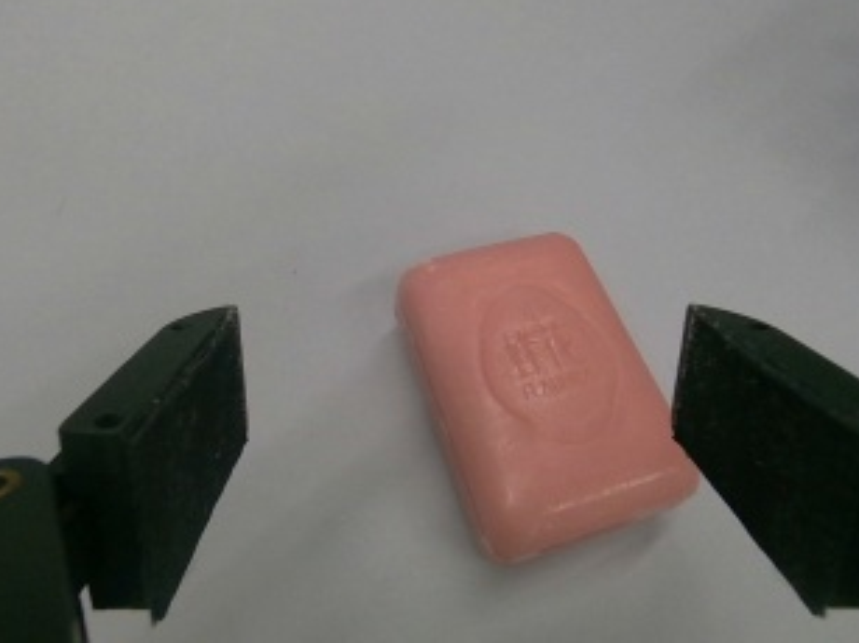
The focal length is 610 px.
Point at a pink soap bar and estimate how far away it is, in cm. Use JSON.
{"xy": [569, 459], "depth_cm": 13.2}
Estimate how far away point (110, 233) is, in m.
0.192
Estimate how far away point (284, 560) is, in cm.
14.4
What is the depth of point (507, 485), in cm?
13.0
